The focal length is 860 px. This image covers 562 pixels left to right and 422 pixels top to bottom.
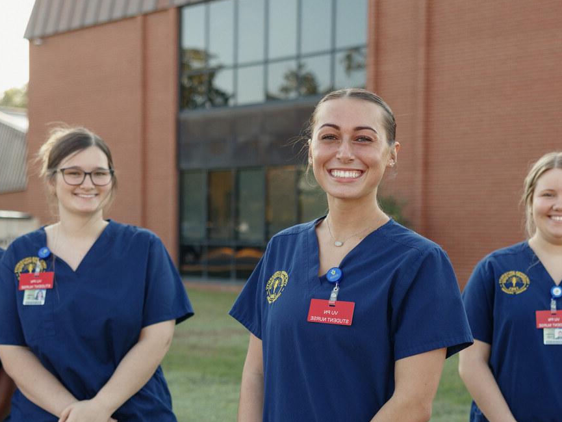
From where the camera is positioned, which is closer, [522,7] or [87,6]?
[522,7]

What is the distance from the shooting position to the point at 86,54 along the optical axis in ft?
82.5

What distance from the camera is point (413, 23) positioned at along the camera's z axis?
57.9ft

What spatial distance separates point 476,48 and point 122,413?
48.8 ft

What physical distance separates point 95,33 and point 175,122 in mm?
4255

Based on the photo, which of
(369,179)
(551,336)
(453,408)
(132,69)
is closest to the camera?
(369,179)

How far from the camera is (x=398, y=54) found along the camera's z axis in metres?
17.9

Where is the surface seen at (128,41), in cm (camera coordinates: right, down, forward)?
(-406, -452, 2387)

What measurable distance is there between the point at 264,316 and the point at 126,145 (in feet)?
72.2

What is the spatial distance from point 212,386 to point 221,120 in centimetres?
1308

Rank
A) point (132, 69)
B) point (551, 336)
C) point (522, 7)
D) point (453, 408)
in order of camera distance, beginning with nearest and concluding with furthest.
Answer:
point (551, 336), point (453, 408), point (522, 7), point (132, 69)

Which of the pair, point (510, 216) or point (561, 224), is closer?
point (561, 224)

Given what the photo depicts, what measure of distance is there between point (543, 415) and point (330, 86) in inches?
669

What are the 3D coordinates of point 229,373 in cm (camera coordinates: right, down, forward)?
(-60, 190, 1006)

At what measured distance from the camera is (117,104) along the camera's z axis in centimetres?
2417

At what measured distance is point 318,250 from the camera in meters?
2.24

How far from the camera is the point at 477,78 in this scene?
54.5 feet

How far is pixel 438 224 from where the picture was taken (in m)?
17.2

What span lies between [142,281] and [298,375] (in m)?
1.06

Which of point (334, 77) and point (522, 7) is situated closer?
point (522, 7)

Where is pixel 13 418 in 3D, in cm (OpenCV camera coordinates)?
(-92, 72, 299)

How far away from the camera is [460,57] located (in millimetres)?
16910

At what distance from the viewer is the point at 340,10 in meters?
19.2
